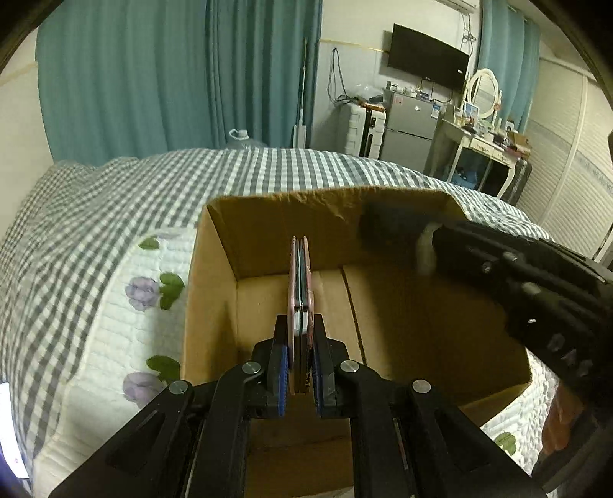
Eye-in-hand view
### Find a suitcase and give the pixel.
(360,128)

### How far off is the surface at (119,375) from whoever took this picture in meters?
0.156 m

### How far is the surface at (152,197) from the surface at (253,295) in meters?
0.239 m

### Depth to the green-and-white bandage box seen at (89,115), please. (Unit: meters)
can't see any green-and-white bandage box

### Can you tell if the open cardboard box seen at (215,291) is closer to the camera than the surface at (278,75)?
yep

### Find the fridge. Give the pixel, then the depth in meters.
(412,126), 1.377 m

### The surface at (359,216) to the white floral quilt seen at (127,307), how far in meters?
0.251 m

